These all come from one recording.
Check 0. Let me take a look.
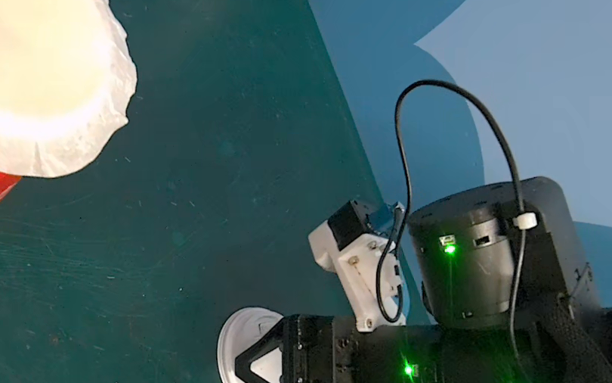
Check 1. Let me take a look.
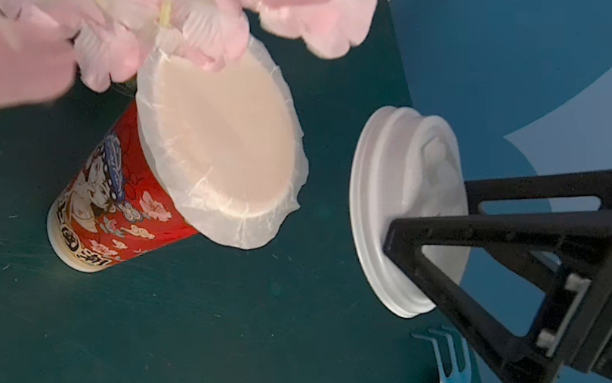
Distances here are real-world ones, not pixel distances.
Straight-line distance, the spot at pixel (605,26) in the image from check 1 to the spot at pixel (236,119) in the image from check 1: 0.548 meters.
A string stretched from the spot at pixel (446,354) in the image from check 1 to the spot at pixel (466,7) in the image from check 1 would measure 0.403 meters.
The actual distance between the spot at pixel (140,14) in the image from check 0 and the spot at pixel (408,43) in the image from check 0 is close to 0.323 meters.
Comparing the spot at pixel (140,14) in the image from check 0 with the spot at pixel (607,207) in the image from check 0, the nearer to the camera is the spot at pixel (140,14) in the image from check 0.
